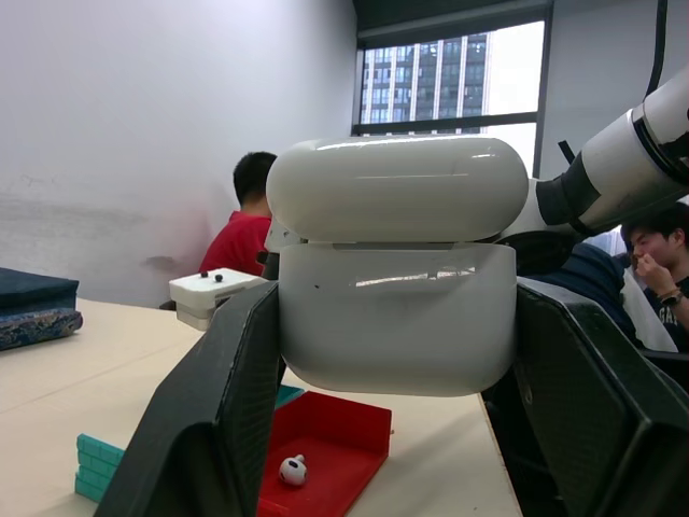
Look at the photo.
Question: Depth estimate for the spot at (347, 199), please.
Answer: About 3 in.

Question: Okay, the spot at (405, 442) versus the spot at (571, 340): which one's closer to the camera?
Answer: That would be the spot at (571, 340).

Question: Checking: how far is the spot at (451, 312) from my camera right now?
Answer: About 3 in from the camera.

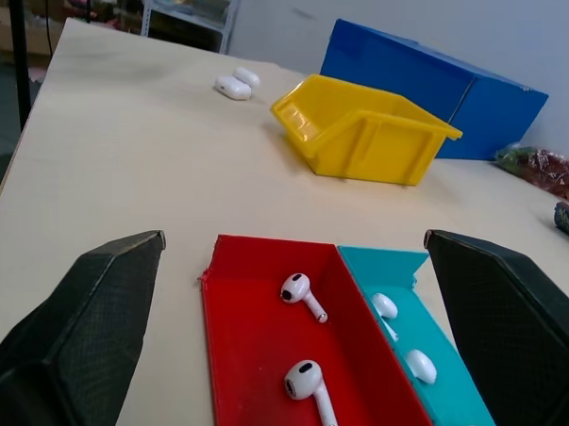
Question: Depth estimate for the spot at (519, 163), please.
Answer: About 26 in.

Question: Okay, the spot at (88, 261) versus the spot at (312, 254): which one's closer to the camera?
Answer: That would be the spot at (88, 261).

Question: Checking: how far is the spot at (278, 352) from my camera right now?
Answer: About 7 in from the camera.

